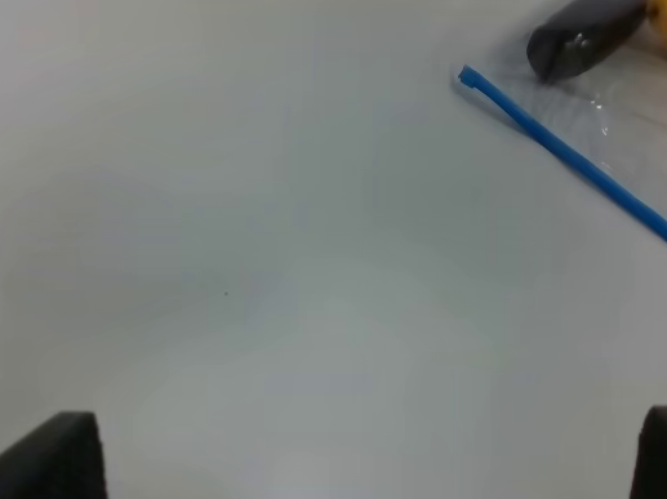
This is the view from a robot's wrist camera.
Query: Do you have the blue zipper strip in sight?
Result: Yep
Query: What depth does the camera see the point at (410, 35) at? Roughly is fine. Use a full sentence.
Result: By my estimate, the point at (410, 35) is 23 in from the camera.
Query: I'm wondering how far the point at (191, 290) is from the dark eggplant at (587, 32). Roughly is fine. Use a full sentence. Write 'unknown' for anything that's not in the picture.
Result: The point at (191, 290) lies at a distance from the dark eggplant at (587, 32) of about 12 in.
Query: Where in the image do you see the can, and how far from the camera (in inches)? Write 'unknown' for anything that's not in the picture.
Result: unknown
